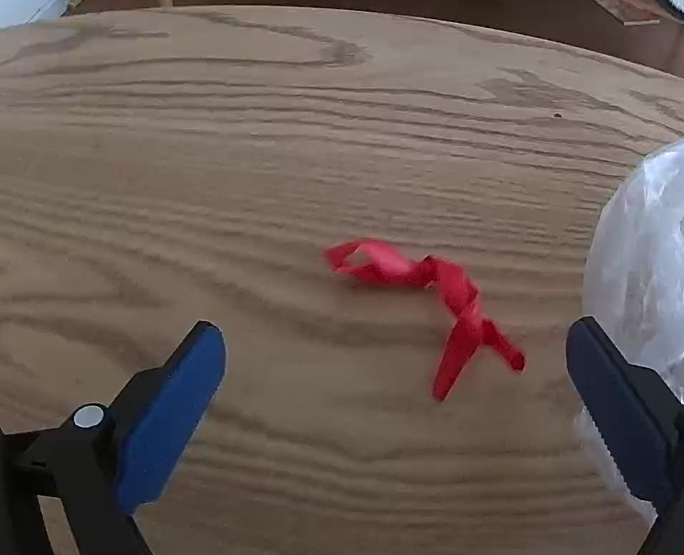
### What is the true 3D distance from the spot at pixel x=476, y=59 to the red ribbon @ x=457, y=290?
0.142 m.

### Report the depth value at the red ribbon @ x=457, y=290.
0.140 m.

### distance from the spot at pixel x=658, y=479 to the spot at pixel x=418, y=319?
0.097 m.

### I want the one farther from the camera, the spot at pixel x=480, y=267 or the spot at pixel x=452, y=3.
The spot at pixel x=452, y=3.

